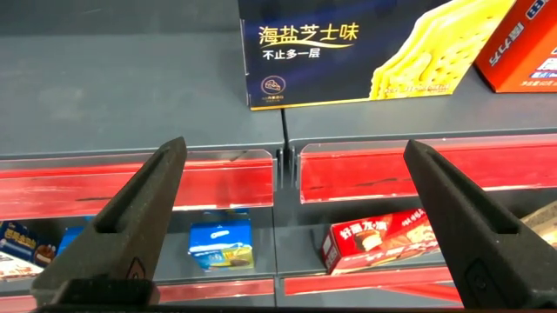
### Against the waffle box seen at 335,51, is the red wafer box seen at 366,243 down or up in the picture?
down

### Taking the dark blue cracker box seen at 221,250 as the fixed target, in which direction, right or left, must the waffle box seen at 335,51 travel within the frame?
left

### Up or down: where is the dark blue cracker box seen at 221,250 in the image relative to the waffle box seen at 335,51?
down

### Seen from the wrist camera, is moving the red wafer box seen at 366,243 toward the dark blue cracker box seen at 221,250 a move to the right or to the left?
left

